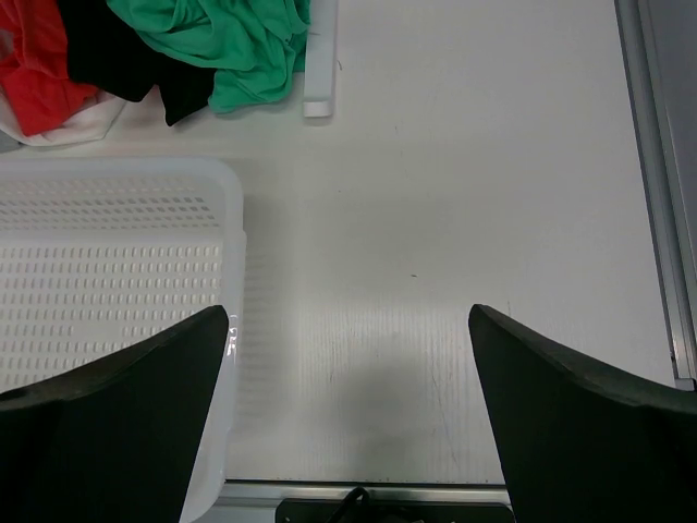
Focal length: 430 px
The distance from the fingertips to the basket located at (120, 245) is 14.4 inches.
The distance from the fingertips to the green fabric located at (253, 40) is 13.6 inches.
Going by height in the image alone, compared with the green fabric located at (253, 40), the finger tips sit lower.
